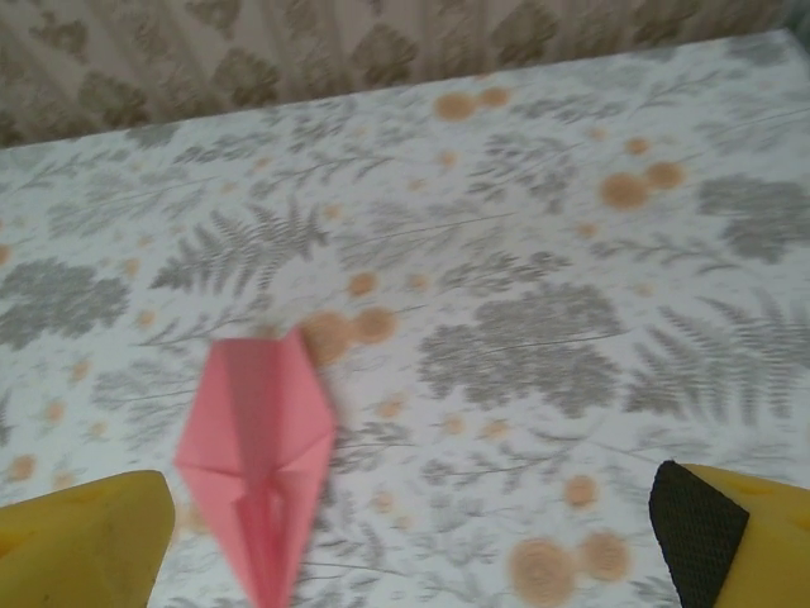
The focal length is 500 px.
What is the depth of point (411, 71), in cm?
50.6
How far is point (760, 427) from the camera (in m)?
0.327
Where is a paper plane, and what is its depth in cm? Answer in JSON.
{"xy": [261, 445], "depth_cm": 33.7}
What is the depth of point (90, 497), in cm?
7.8
